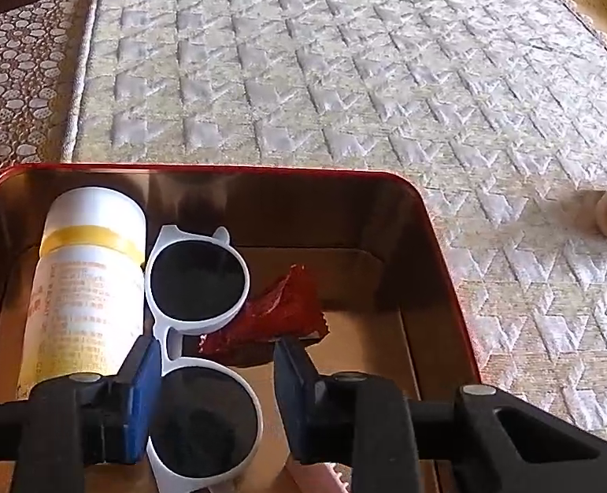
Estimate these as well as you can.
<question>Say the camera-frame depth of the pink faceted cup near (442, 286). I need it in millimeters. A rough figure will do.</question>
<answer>Can't see any pink faceted cup.</answer>
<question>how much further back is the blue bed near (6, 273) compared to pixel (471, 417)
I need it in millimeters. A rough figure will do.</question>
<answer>Not found.</answer>
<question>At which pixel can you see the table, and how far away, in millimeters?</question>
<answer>(343, 78), 404 millimeters</answer>
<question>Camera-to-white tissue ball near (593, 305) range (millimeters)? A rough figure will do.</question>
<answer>White tissue ball not found.</answer>
